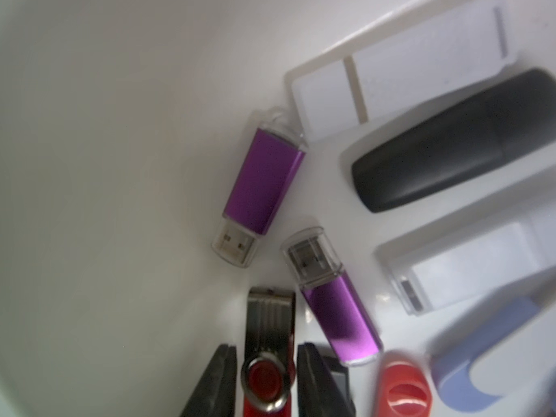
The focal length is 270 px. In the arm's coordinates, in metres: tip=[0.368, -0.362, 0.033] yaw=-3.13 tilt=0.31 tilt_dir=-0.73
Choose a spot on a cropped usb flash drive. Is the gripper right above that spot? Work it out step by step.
Cropped usb flash drive: pixel (267, 377)
Spot straight below the gripper: (269, 356)
Error right in the image ≈ 0.001 m
Error up in the image ≈ 0.000 m
Image right, in the arm's axes = (cos(yaw), sin(yaw)) = (cos(-3.13), sin(-3.13)) = (-1.000, -0.012)
Image up, in the arm's axes = (-sin(yaw), cos(yaw)) = (0.012, -1.000)
Move = error right × image right + error up × image up = 0.001 × (-1.000, -0.012) + 0.000 × (0.012, -1.000) = (-0.001, 0.000) m
New position = tip + move = (0.368, -0.362) + (-0.001, 0.000) = (0.367, -0.362) m
Distance to move = √((-0.001)² + 0.000²) = 0.001 m
Lined up (within 0.02 m)? 0.001 < 0.02, so yes
